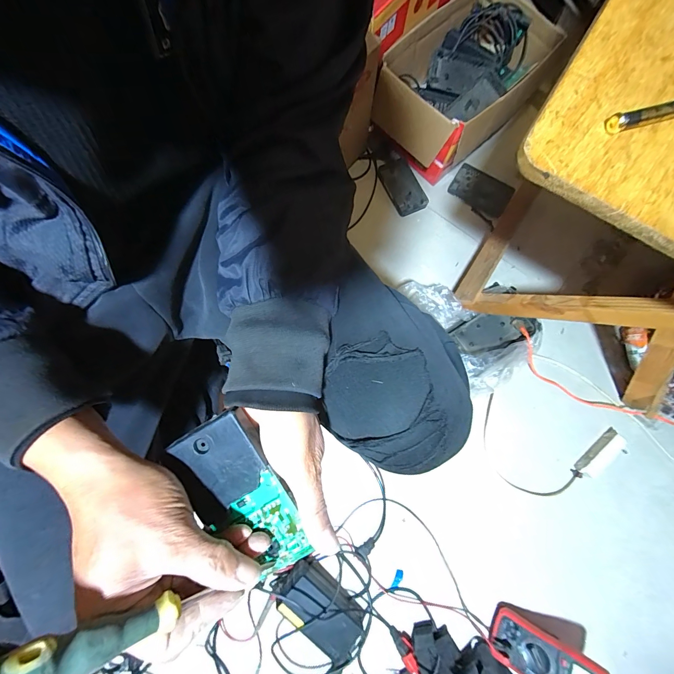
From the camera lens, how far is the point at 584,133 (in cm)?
29.6

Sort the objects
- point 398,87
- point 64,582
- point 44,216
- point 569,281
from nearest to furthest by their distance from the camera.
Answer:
1. point 44,216
2. point 64,582
3. point 398,87
4. point 569,281

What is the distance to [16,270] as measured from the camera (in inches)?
11.11

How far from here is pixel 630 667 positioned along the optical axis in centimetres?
65.9

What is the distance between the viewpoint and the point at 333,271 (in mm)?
275

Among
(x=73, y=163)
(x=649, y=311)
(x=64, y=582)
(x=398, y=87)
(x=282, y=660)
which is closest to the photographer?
(x=73, y=163)

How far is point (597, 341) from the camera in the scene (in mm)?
824

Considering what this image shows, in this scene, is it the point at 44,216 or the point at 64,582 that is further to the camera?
the point at 64,582

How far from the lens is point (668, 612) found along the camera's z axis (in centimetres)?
68.6

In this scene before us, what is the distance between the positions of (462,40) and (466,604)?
1278mm

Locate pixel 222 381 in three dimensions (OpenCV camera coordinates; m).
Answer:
(-0.198, 0.076, 0.579)

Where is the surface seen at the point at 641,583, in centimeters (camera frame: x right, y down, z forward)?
(63.9, 51.8, 70.1)

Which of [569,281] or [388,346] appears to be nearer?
[388,346]

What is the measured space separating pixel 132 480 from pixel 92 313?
0.608 feet

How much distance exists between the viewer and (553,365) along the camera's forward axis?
0.80 m

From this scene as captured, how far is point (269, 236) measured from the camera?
25.7 centimetres

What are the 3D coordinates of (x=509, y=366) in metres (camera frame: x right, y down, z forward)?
(0.387, 0.066, 0.749)

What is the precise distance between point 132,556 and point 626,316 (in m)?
0.66

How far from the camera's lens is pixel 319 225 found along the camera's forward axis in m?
0.27

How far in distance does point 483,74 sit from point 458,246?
0.39 meters

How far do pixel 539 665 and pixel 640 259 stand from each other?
938 millimetres

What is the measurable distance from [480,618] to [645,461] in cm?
50.6
